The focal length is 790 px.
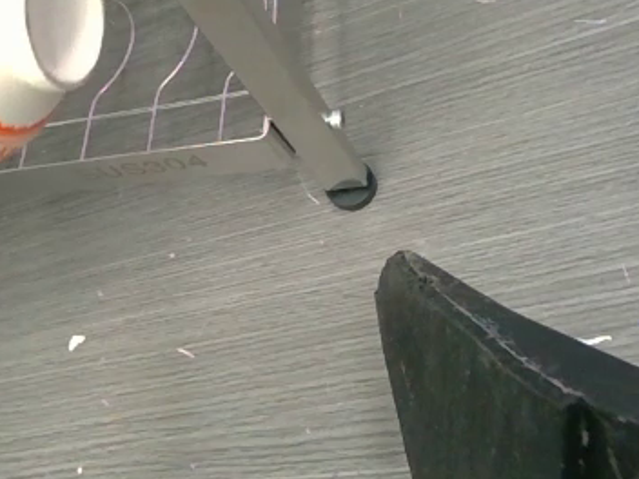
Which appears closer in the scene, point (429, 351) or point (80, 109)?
point (429, 351)

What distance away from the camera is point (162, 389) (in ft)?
1.226

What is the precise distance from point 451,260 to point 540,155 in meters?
0.059

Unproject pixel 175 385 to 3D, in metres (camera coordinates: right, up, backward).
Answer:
(-0.069, -0.069, -0.372)

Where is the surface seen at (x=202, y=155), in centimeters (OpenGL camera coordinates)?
(-4.9, 3.5, -32.0)

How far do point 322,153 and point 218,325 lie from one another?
0.102m

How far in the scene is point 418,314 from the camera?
0.423 feet

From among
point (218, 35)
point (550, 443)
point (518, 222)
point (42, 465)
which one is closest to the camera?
point (550, 443)

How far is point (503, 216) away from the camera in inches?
13.72

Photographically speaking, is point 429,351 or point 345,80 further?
point 345,80

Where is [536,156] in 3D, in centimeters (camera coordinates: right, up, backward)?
(9.1, 3.6, -35.2)

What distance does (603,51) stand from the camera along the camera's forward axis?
35.6 centimetres

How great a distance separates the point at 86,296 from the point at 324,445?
148 mm

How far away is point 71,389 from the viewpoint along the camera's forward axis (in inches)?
15.34

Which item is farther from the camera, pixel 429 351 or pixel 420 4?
pixel 420 4

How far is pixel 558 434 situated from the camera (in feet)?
0.275

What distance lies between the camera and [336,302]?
14.18 inches

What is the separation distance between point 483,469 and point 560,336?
1.9 centimetres

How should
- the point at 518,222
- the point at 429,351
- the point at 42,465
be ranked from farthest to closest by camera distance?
the point at 42,465 > the point at 518,222 > the point at 429,351

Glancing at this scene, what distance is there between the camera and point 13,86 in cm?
22.4

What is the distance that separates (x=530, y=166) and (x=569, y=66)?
0.161 ft

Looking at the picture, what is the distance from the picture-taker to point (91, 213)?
0.418 metres

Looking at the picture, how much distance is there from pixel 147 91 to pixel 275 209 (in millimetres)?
112
